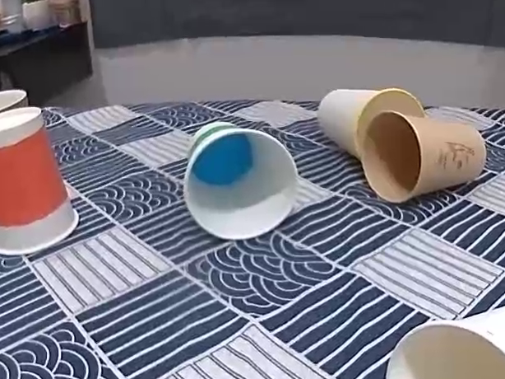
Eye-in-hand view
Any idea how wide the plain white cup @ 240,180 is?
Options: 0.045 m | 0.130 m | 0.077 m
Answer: 0.077 m
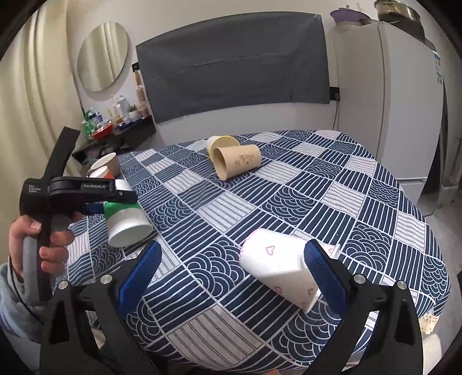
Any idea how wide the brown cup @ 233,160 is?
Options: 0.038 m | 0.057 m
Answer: 0.057 m
